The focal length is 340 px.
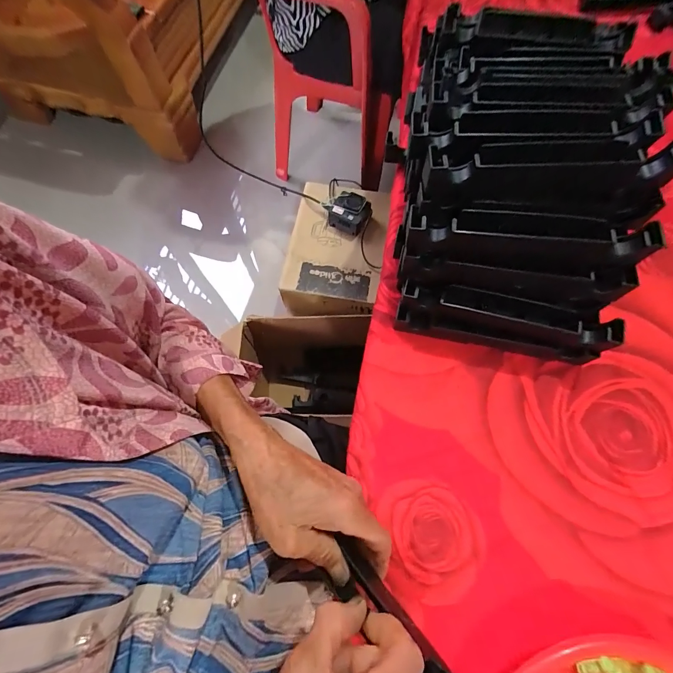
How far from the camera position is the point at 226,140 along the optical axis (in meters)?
1.325

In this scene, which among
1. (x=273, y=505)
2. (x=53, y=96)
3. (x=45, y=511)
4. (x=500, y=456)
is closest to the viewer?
(x=45, y=511)

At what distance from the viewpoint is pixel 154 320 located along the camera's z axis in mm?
292

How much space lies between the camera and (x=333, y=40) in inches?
32.61

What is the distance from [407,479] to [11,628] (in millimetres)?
267

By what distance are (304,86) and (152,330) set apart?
2.780ft

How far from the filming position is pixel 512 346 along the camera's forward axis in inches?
13.82

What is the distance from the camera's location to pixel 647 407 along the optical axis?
339mm

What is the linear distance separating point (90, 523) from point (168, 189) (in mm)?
1347

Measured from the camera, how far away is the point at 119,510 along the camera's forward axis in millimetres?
193

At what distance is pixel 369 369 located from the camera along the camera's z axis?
36.3cm

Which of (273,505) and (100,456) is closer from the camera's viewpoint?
(100,456)

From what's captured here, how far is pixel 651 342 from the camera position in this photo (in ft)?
1.206

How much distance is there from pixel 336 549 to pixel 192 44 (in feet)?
5.124

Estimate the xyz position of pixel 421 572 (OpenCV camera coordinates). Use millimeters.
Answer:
(71, 198, 283)

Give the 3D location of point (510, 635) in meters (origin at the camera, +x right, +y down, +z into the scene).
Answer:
(0.136, 0.234, 0.265)

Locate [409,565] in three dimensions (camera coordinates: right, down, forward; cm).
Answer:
(6.2, 19.3, 28.6)

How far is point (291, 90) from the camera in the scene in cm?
90.5

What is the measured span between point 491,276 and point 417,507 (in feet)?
0.726

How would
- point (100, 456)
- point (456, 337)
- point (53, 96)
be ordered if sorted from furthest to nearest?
1. point (53, 96)
2. point (456, 337)
3. point (100, 456)

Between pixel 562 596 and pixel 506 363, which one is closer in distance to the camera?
pixel 562 596

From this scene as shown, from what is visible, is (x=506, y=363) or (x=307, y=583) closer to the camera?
(x=307, y=583)

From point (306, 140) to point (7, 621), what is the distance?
150.9 cm
